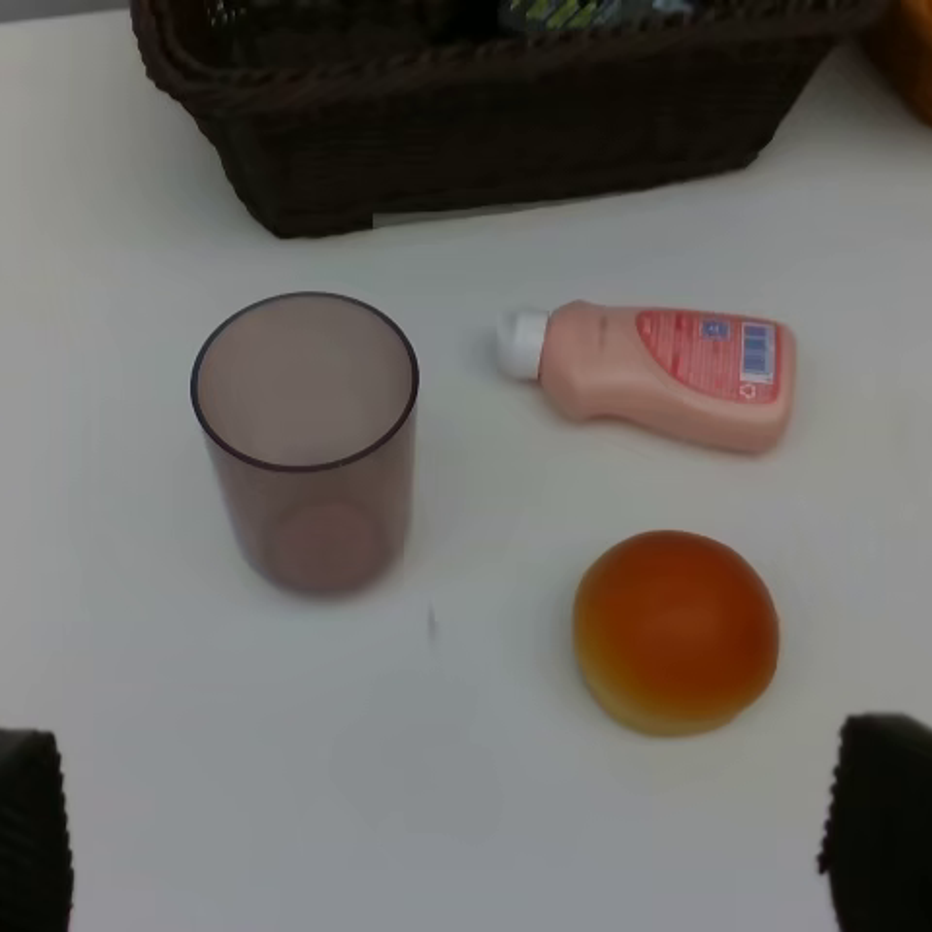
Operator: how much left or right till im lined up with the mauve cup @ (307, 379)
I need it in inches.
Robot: 1.4 in to the left
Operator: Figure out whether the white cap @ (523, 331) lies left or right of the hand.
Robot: right
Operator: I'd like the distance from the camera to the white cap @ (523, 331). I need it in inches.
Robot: 18.0 in
